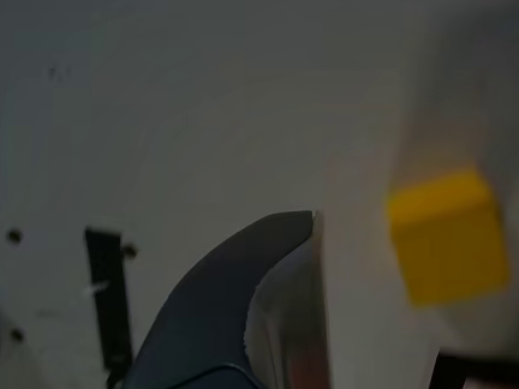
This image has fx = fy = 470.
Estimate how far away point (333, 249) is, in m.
0.231
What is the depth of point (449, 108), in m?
0.198
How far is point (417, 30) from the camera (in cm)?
18.8
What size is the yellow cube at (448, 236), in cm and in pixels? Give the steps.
Actual size: about 5.3 cm
Endpoints: (432, 181), (466, 296)
Size in the image = sqrt((466 - 432)^2 + (296 - 181)^2) = 120 px
